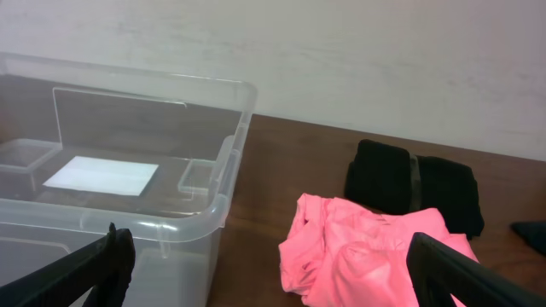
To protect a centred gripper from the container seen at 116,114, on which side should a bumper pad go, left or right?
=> left
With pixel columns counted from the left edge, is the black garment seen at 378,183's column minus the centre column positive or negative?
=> positive
